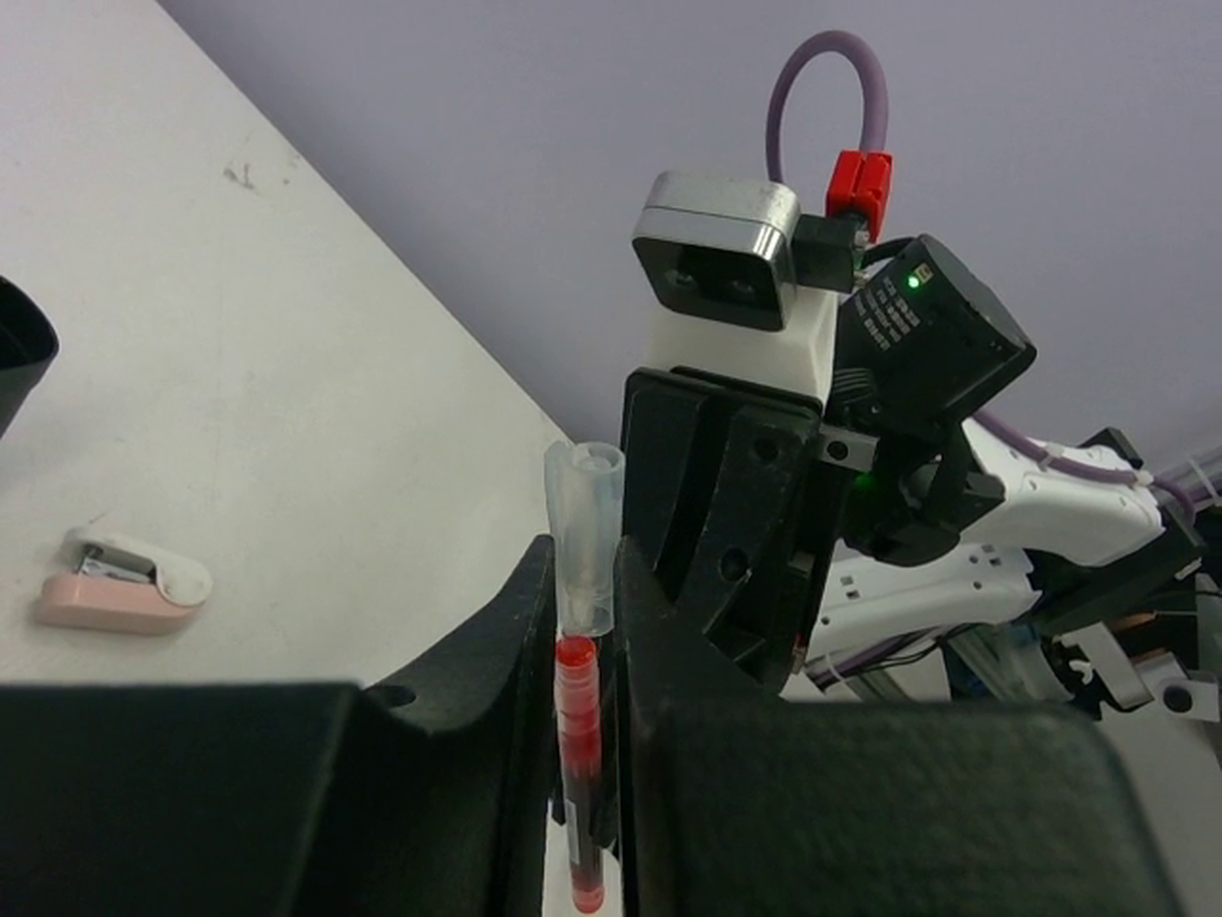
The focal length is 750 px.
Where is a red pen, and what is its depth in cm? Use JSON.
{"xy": [579, 725], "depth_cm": 16.9}
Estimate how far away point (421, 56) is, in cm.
66.3
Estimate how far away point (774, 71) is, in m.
0.61
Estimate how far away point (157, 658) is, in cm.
35.8
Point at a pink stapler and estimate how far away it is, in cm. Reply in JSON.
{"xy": [128, 587], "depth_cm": 34.3}
